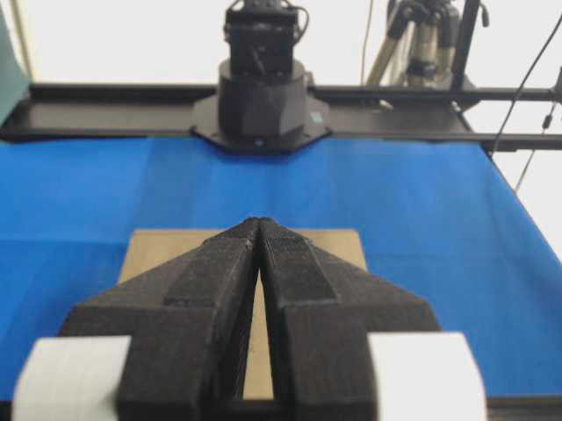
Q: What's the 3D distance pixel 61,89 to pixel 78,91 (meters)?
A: 0.022 m
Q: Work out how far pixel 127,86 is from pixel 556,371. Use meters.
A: 0.591 m
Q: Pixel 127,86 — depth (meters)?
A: 0.725 m
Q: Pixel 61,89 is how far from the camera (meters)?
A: 0.720 m
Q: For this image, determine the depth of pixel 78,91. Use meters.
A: 0.722 m
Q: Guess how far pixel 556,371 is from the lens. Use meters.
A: 0.321 m
